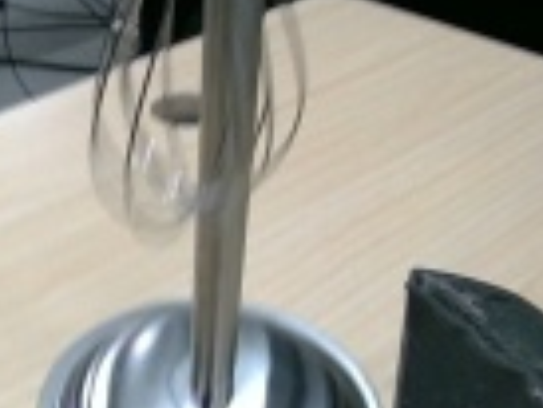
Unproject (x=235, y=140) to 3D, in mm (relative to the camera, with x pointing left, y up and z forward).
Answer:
(12, 20, 278)

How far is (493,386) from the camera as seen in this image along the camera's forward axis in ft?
0.287

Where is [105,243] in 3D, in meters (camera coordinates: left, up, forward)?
(0.093, -0.022, 0.472)

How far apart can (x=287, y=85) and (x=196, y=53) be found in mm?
92

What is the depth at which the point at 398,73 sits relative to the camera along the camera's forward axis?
26.63 inches

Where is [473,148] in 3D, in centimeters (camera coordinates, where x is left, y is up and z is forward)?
(-12.4, 3.4, 59.0)

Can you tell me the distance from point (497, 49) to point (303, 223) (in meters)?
0.293

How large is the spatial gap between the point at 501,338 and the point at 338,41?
0.643m

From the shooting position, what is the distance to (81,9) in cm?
250.1

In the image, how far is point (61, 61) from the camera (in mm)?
2246

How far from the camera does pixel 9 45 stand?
2.306m

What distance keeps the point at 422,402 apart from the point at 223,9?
169 millimetres

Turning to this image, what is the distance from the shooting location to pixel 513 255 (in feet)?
1.624

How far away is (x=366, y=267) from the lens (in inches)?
18.70

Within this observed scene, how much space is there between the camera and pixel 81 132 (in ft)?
1.876

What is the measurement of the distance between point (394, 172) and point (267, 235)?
10.7 centimetres

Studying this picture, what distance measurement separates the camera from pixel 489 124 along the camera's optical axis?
618 mm

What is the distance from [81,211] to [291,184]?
0.129 metres
